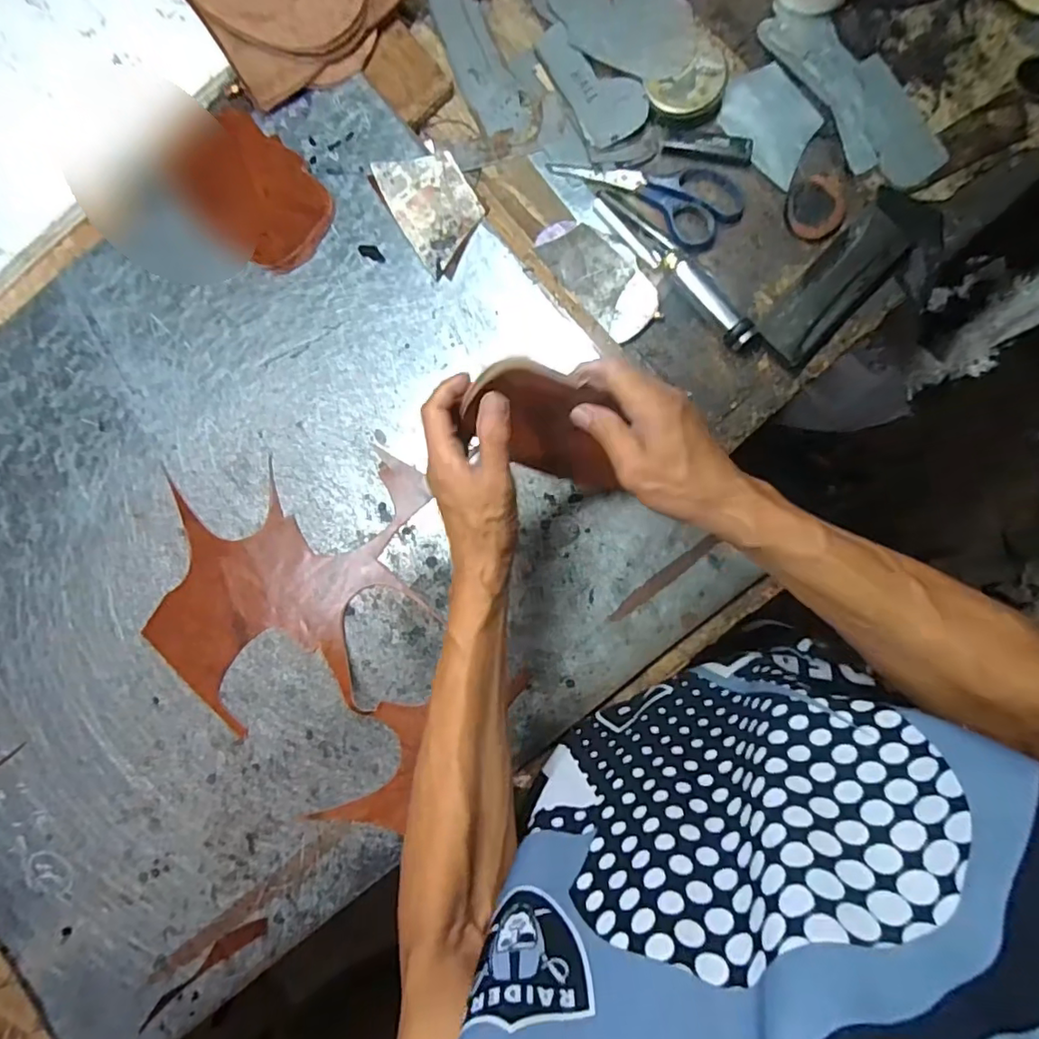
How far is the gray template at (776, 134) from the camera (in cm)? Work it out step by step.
Endpoints: (729, 80), (800, 160)
Physical size ≈ 9.8 cm
Size in the image = √((800 − 729)² + (160 − 80)²) = 107 px
Focal length ≈ 570 px
Depth = focal length × physical size / size in the image = 570 × 9.8 / 107 = 52.2 cm
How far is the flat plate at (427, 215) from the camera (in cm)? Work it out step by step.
Endpoints: (375, 162), (446, 274)
Physical size ≈ 12.1 cm
Size in the image = √((446 − 375)² + (274 − 162)²) = 133 px
Depth = focal length × physical size / size in the image = 570 × 12.1 / 133 = 51.9 cm
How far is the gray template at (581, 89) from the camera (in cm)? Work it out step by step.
Endpoints: (556, 23), (623, 141)
Physical size ≈ 12.6 cm
Size in the image = √((623 − 556)² + (141 − 23)²) = 136 px
Depth = focal length × physical size / size in the image = 570 × 12.6 / 136 = 52.8 cm
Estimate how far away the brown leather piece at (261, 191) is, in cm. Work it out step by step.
Endpoints: (190, 140), (318, 245)
Physical size ≈ 15.5 cm
Size in the image = √((318 − 190)² + (245 − 140)²) = 166 px
Depth = focal length × physical size / size in the image = 570 × 15.5 / 166 = 53.2 cm
